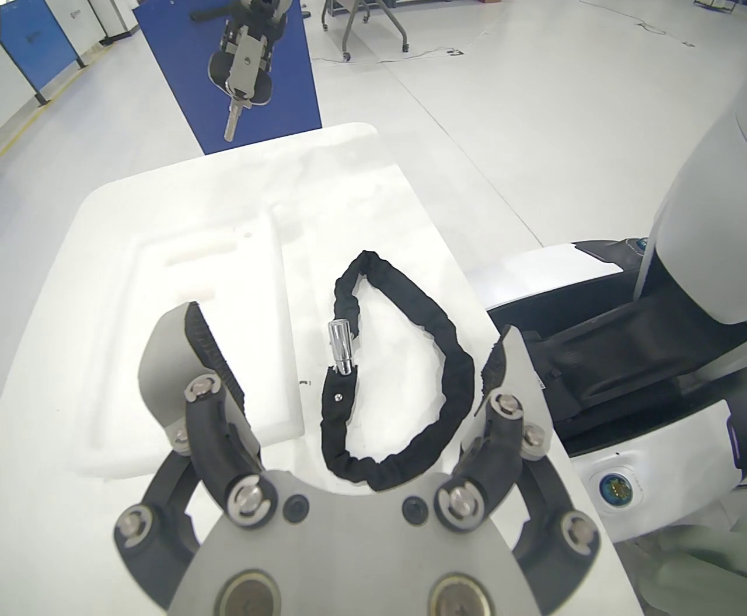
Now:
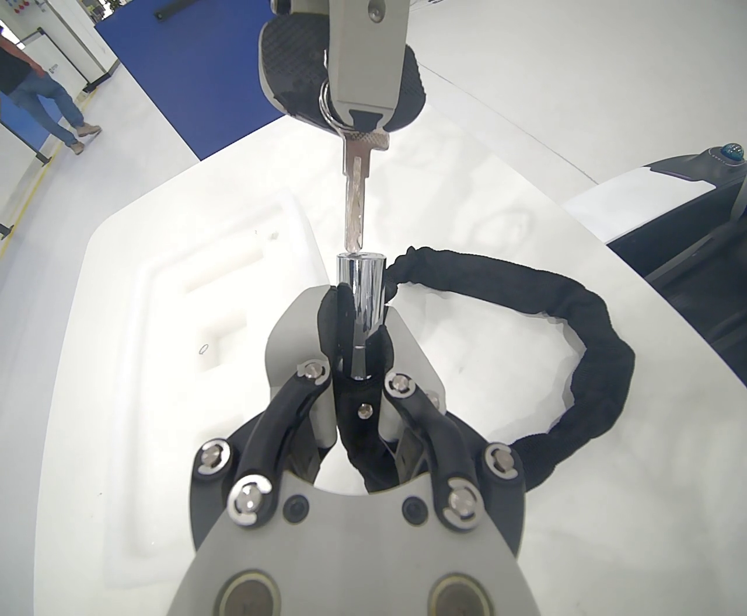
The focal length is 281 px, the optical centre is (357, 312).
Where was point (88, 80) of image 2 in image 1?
[107, 34]
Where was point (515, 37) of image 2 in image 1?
[511, 103]
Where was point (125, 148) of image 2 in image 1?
[128, 111]
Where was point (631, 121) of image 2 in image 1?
[589, 200]
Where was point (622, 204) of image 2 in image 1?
[543, 268]
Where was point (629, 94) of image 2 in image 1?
[593, 176]
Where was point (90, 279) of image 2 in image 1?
[82, 235]
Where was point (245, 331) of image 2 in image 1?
[210, 301]
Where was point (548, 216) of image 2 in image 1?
[447, 264]
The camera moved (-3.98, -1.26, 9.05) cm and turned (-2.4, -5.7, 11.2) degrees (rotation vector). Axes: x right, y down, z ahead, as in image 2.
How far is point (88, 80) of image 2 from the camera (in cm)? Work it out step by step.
Match in image 1: (107, 34)
Lens distortion: too large to triangulate
Depth by eye: about 410.5 cm
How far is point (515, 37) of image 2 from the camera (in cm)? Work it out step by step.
Match in image 1: (511, 103)
Lens distortion: too large to triangulate
Depth by eye: about 152.8 cm
